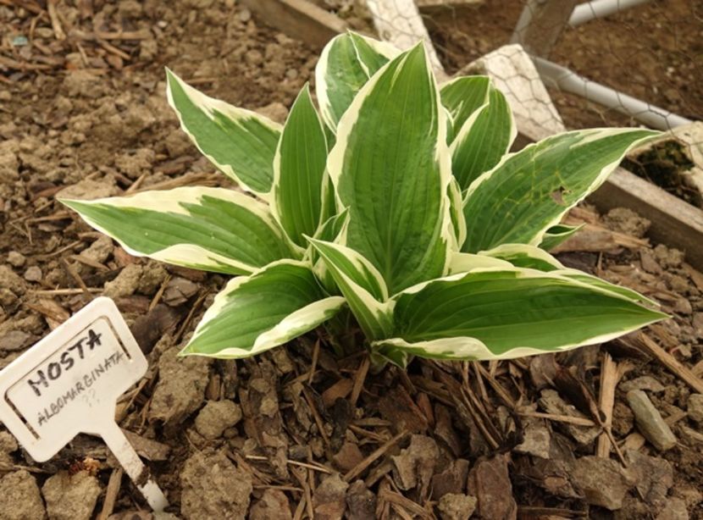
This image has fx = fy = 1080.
What's the depth to the plant crown seen at (384,218)? Reply in plain English.
Answer:
Close to 58 cm.
Pick the larger object: the small twig seen at (606,402) or the plant crown seen at (384,218). Reply in plain English.
Answer:
I'd go with the plant crown.
How far back from the lens is the small twig seen at (606,402)? Reply in plain English.
Answer:
That's 66 cm.
Actual length of the green leaf seen at (509,314), please. Reply in plain English.
Answer:
I'd say 13 cm.
Give me the range from the camera to the stone in soil seen at (179,386). Reply in plain English.
Answer:
That's 60 cm.
